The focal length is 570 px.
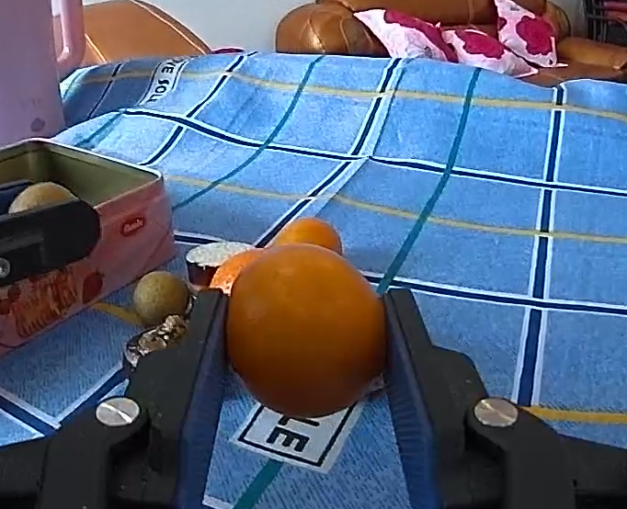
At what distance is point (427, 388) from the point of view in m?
0.091

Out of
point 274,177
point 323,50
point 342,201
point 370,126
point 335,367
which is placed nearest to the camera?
point 335,367

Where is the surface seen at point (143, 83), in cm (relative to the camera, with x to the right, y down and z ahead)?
(-18.2, -17.9, 56.2)

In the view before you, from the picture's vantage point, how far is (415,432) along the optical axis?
0.290ft

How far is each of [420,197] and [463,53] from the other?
2303mm

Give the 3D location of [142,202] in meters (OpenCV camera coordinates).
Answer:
(-0.090, -0.026, 0.285)

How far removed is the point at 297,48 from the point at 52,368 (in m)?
2.469

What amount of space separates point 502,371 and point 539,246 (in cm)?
11.9

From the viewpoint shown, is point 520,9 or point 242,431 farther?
point 520,9

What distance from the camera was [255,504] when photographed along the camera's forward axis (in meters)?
0.170

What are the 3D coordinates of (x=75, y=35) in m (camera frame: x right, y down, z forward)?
(-0.276, -0.245, 0.574)

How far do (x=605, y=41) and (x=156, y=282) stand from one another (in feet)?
13.213

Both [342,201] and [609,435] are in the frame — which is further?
[342,201]

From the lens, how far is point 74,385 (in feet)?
0.711

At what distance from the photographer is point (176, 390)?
0.089 metres

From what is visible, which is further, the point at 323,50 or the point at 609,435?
the point at 323,50

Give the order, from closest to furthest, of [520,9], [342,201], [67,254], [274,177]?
[67,254]
[342,201]
[274,177]
[520,9]

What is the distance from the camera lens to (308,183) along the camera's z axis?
40.6 centimetres

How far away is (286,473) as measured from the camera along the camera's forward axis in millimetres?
183

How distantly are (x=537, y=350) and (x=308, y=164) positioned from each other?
252 millimetres

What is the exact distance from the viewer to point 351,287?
0.371 feet

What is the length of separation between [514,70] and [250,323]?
8.885 feet

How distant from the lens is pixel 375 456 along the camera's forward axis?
0.623ft
